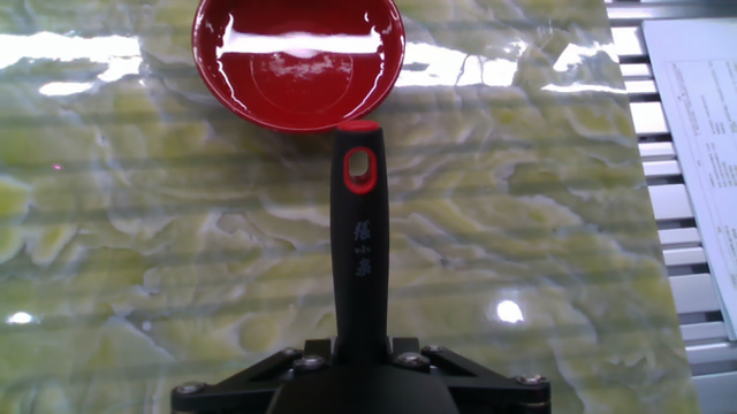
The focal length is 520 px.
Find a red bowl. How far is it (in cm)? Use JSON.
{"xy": [297, 58], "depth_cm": 44.5}
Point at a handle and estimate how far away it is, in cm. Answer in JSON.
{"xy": [359, 193], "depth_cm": 14.1}
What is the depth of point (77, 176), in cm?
40.8
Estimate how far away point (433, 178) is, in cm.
43.9
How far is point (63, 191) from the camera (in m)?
0.40
